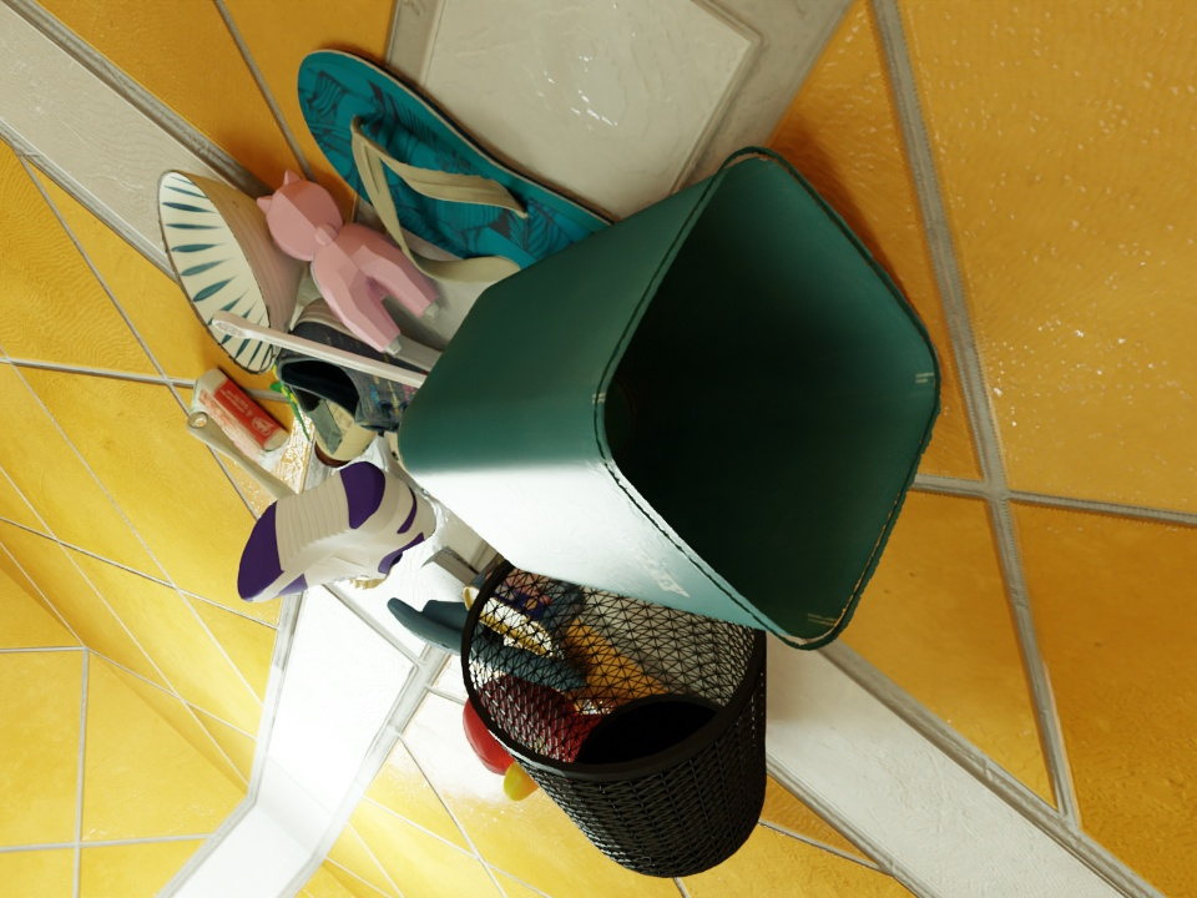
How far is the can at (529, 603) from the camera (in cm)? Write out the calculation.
Opposite edges: (466, 587), (569, 630)
Real size across the line of sight ≈ 10.1 cm
Size in the image = √((569 - 466)² + (630 - 587)²) = 112 px
Focal length ≈ 1140 px
Depth = focal length × real size / size in the image = 1140 × 10.1 / 112 = 102.8 cm
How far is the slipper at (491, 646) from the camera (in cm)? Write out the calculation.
Opposite edges: (388, 600), (584, 684)
Real size across the line of sight ≈ 21.3 cm
Size in the image = √((584 - 388)² + (684 - 600)²) = 213 px
Depth = focal length × real size / size in the image = 1140 × 21.3 / 213 = 114.0 cm
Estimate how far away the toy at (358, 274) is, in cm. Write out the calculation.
Opposite edges: (287, 171), (431, 322)
Real size across the line of sight ≈ 15.3 cm
Size in the image = √((431 - 287)² + (322 - 171)²) = 209 px
Depth = focal length × real size / size in the image = 1140 × 15.3 / 209 = 83.5 cm
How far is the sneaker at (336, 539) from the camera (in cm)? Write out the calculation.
Opposite edges: (241, 553), (436, 515)
Real size across the line of sight ≈ 19.7 cm
Size in the image = √((436 - 241)² + (553 - 515)²) = 199 px
Depth = focal length × real size / size in the image = 1140 × 19.7 / 199 = 112.9 cm
